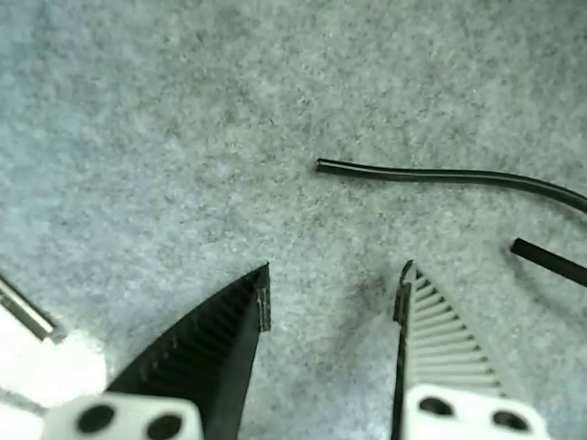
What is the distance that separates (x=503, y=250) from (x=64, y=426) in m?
0.131

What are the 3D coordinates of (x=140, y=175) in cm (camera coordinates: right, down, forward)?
(-4.1, -1.2, 11.2)

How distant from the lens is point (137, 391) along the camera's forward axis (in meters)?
0.080

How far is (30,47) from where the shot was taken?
0.331ft

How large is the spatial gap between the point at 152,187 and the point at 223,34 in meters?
0.045

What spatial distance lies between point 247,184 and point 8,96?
0.205 ft

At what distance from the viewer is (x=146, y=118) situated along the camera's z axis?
10.9cm

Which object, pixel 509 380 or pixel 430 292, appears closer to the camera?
pixel 509 380

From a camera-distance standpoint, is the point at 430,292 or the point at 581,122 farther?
the point at 581,122

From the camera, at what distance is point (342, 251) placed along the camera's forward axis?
12.8cm

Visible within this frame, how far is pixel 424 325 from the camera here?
97 millimetres

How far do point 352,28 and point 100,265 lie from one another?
95 mm

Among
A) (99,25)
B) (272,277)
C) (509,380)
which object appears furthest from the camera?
(272,277)

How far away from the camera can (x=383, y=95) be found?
4.74 inches

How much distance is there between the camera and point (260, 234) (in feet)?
0.398

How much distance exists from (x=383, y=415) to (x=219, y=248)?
0.270ft

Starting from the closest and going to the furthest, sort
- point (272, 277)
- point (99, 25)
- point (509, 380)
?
point (509, 380), point (99, 25), point (272, 277)

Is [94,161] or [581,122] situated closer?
[94,161]

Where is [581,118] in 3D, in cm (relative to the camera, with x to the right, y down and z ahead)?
(9.4, -3.3, 13.5)

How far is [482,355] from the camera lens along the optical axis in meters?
0.086

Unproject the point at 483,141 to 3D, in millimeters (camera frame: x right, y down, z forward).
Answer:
(60, -25, 130)

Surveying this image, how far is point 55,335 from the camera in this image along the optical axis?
116 millimetres

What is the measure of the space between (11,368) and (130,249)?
0.047 meters
